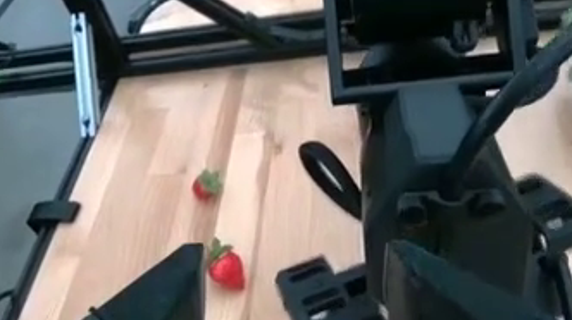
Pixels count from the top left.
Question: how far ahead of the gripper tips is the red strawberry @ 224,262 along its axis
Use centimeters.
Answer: 33.5

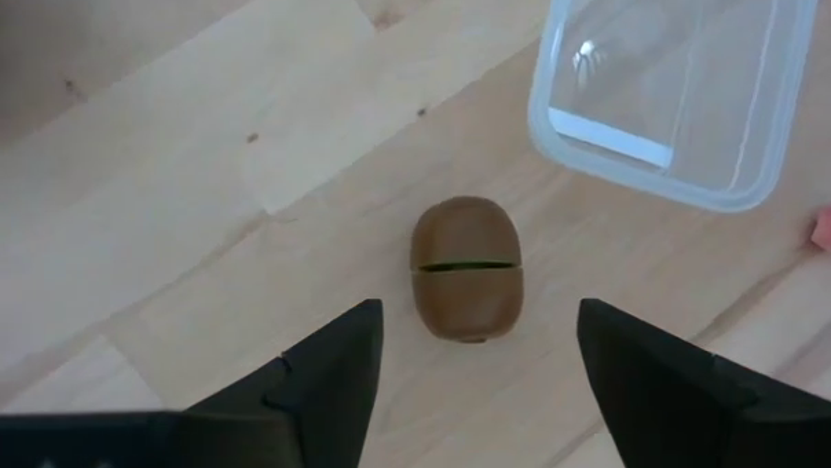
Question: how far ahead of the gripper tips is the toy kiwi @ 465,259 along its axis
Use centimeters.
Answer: 7.7

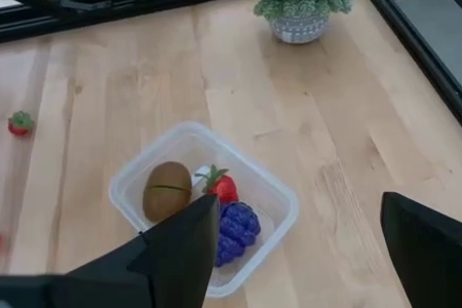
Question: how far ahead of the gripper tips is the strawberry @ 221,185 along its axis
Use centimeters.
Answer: 21.9

